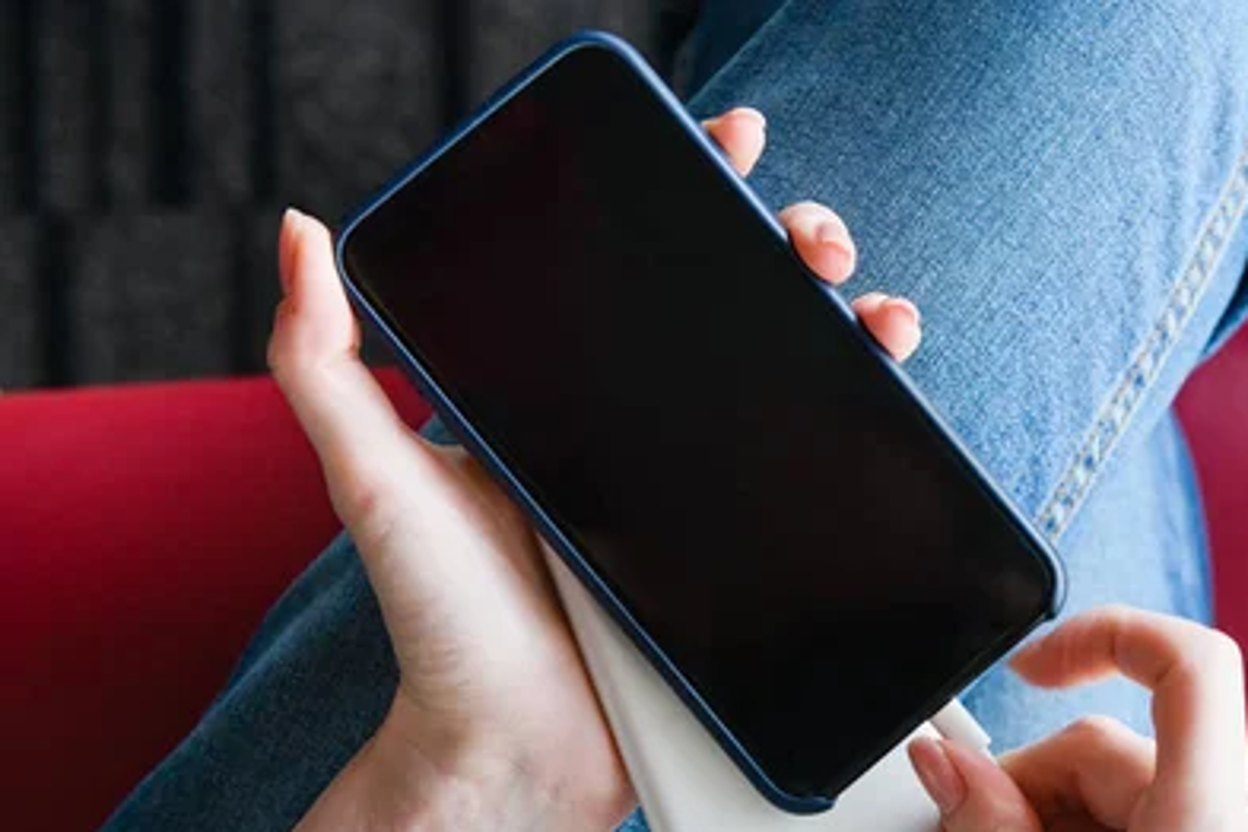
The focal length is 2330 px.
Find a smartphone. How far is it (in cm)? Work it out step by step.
Pixel: (693, 420)
Opposite edges: (458, 128), (935, 706)
Apparent size = √((935 − 458)² + (706 − 128)²) = 749 px
True size ≈ 14.8 cm
Distance from the camera = focal length × true size ÷ apparent size = 2330 × 14.8 ÷ 749 = 46.0 cm
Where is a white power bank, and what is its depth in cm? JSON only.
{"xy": [728, 811], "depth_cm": 46.9}
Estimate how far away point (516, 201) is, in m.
0.452
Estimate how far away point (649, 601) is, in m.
0.465
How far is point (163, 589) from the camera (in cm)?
59.7
